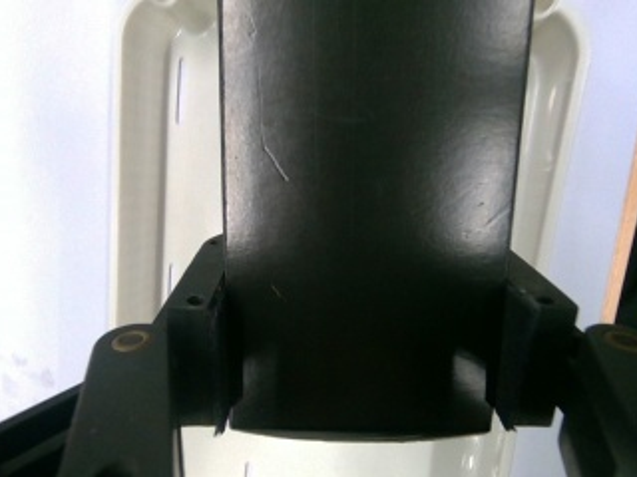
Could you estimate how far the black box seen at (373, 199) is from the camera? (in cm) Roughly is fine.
8 centimeters

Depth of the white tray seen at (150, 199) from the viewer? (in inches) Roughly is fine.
9 inches

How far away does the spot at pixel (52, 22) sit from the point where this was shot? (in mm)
240 millimeters

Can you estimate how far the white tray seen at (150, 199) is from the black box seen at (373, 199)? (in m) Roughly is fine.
0.19 meters

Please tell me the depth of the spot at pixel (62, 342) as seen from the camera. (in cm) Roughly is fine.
27 centimeters

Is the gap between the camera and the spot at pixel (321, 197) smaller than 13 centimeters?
Yes

